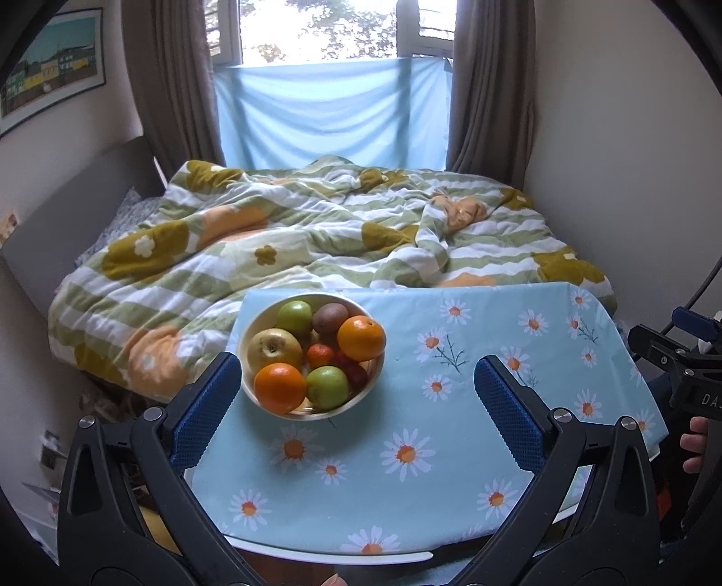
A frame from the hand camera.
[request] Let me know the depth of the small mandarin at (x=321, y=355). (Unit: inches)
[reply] About 13.4 inches.
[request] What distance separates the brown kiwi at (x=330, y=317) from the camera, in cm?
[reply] The depth is 36.8 centimetres.
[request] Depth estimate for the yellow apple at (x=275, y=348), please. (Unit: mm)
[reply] 320 millimetres from the camera.
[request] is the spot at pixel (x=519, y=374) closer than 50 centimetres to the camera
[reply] Yep
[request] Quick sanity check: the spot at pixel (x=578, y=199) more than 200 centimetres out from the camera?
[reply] Nope
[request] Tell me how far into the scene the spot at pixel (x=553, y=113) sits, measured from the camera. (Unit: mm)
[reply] Its depth is about 891 millimetres.
